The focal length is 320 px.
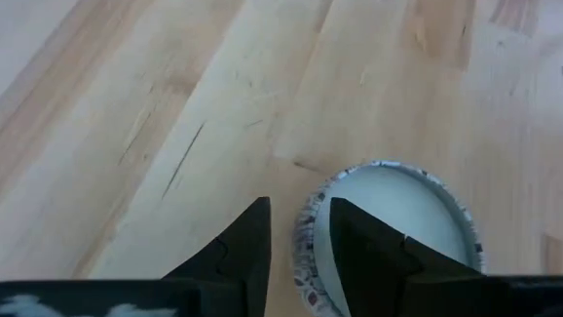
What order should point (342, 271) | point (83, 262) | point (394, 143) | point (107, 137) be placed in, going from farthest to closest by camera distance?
point (394, 143)
point (107, 137)
point (83, 262)
point (342, 271)

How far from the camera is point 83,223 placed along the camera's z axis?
0.121 meters

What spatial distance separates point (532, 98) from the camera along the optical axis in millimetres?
183

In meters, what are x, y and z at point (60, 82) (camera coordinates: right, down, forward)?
(-0.100, -0.035, 0.143)

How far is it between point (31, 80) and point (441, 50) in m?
0.213

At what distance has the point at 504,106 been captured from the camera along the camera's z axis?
0.177m

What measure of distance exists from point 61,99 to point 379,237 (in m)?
0.144

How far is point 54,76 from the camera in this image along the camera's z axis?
14.3 cm

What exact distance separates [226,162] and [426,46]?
0.136 meters

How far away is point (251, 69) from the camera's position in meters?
0.161

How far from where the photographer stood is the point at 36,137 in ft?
0.430

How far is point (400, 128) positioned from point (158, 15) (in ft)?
0.453

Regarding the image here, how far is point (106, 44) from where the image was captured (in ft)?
0.505

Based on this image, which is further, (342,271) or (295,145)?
(295,145)

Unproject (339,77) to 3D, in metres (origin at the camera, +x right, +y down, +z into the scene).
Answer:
(0.030, -0.042, 0.168)

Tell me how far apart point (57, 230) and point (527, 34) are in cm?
27.8

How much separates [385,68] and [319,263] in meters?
0.112

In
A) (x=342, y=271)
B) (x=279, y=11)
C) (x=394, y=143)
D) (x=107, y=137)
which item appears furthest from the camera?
(x=279, y=11)

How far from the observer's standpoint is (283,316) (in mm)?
119

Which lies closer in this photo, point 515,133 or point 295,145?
point 295,145

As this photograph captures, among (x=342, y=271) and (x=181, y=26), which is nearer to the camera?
(x=342, y=271)

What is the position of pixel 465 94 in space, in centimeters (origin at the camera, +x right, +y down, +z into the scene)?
(10.1, -3.5, 17.6)

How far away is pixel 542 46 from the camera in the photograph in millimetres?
202
